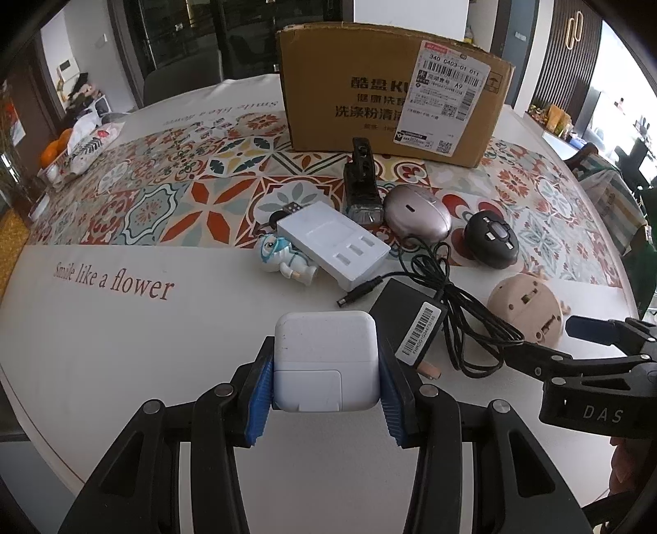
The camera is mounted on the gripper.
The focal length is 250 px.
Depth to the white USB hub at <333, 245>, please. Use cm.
The camera is 17.6 centimeters from the white USB hub at <333, 245>.
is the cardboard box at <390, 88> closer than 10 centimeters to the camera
No.
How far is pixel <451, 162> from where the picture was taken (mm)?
That's 248 millimeters.
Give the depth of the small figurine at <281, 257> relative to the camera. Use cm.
It's about 17.1 centimeters away.
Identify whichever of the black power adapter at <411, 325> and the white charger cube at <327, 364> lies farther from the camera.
The black power adapter sits farther back.
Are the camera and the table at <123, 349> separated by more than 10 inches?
No.
